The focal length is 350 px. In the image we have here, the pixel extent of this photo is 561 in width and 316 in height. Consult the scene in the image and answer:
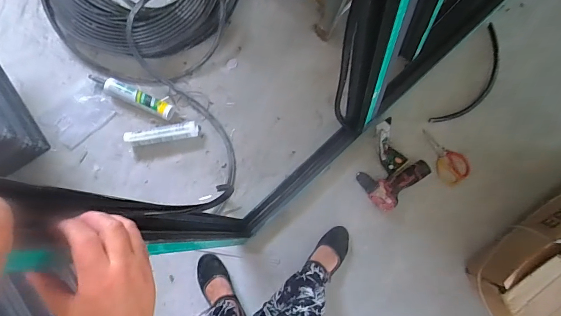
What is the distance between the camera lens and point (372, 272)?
3.752 ft

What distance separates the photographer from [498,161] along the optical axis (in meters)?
1.172

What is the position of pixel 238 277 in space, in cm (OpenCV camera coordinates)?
(-13.3, 37.9, 111.9)

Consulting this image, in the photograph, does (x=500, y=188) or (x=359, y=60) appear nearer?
(x=359, y=60)

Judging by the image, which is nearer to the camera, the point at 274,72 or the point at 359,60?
the point at 359,60

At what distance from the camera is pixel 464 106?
1.146m

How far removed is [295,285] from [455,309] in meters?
0.514

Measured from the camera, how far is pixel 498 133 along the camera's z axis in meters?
1.241

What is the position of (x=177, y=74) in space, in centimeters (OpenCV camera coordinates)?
(-33.5, -27.3, 115.5)

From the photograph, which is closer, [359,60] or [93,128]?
[359,60]

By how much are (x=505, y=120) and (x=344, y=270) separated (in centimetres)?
77.4

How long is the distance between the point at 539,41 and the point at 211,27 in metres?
1.070

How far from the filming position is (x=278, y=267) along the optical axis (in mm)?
1157

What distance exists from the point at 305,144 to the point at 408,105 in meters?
0.385

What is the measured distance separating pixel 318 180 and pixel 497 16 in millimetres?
860

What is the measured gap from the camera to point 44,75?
1.158 m

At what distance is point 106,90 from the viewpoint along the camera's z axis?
44.29 inches

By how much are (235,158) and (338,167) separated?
340 mm

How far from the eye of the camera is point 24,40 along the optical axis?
116.4 cm

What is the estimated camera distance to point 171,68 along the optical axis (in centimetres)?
114.9

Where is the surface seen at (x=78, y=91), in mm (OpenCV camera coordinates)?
(-652, -215, 1141)
